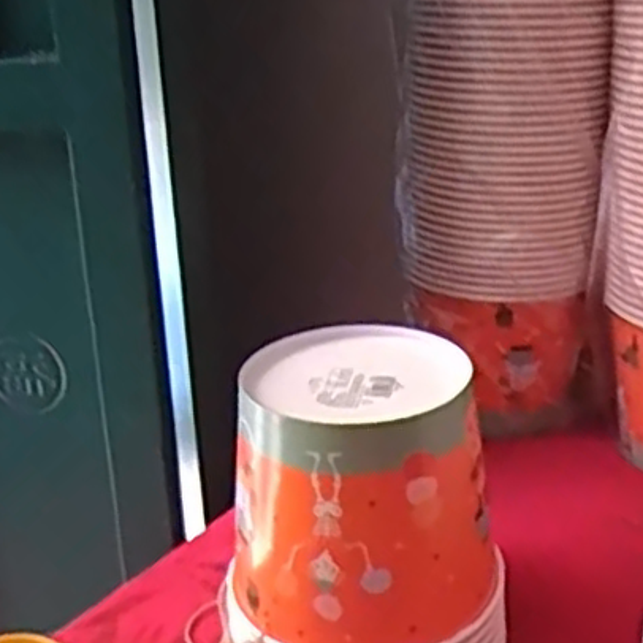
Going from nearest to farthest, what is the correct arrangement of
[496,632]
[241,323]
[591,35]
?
[496,632] → [591,35] → [241,323]

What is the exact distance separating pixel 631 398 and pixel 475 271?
0.519ft

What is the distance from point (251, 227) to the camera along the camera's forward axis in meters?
0.826

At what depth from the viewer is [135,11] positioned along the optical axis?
647 mm

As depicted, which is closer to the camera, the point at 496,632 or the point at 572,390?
the point at 496,632

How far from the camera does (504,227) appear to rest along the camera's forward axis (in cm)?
75.1

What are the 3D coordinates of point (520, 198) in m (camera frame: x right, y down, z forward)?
(0.156, -0.096, 0.744)

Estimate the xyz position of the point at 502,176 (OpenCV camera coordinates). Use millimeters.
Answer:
(142, -113, 741)

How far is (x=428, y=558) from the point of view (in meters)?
0.513

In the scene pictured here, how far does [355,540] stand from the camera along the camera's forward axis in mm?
505

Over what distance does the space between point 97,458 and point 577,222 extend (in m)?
0.462

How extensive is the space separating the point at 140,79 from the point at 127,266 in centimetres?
13.5

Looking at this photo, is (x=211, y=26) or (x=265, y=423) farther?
(x=211, y=26)

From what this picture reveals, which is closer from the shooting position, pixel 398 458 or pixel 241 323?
pixel 398 458

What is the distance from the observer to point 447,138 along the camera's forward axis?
2.470 ft

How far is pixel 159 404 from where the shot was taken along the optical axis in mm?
755

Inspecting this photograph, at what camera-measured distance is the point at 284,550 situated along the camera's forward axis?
523 millimetres

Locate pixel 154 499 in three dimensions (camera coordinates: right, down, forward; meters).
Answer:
(-0.135, 0.143, 0.779)

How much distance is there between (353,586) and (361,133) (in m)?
0.511

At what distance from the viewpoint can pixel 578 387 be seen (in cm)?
83.2

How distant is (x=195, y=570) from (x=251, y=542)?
134 millimetres

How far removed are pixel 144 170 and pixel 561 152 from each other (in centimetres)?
31.9

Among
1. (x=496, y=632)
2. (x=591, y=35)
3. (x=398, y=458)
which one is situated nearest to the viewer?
(x=398, y=458)
